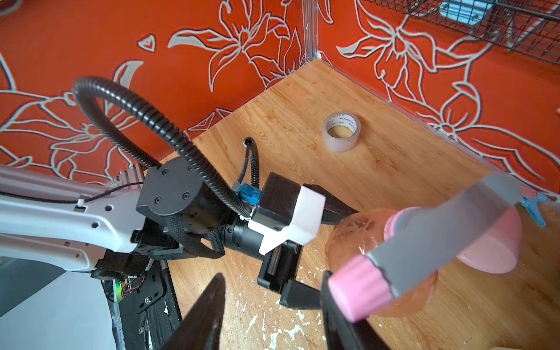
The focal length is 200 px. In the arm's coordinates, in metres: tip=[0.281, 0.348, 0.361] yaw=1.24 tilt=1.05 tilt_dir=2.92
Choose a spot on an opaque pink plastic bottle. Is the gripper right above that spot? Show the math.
Opaque pink plastic bottle: pixel (491, 252)
Spot straight below the gripper: (295, 293)
Gap right in the picture ≈ 0.288 m
Gap up in the picture ≈ 0.058 m
Picture right, in the arm's axes = (cos(yaw), sin(yaw)) = (cos(1.24), sin(1.24)) = (0.325, 0.946)
Picture up, in the arm's axes = (-sin(yaw), cos(yaw)) = (-0.946, 0.325)
Move = gap right × picture right + gap up × picture up = 0.288 × (0.325, 0.946) + 0.058 × (-0.946, 0.325) = (0.039, 0.291) m
Target = tip + move = (0.281, 0.348) + (0.039, 0.291) = (0.320, 0.639) m
Length of the move = √(0.039² + 0.291²) = 0.294 m
Lined up (within 0.02 m)? 0.294 ≥ 0.02, so no
